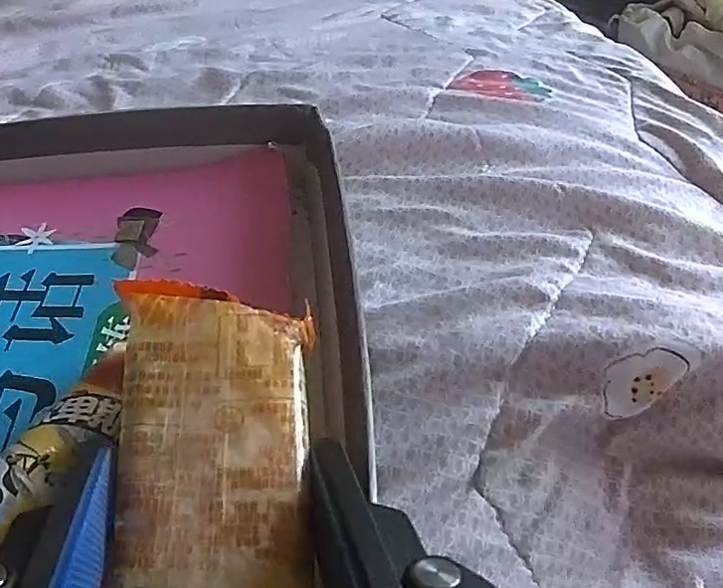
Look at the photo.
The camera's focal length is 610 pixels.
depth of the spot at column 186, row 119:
10 inches
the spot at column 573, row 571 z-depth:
6 inches
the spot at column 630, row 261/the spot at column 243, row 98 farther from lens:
The spot at column 243, row 98
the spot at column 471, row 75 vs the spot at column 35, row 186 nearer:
The spot at column 35, row 186
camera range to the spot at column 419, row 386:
7 inches
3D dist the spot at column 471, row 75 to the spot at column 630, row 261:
9 inches
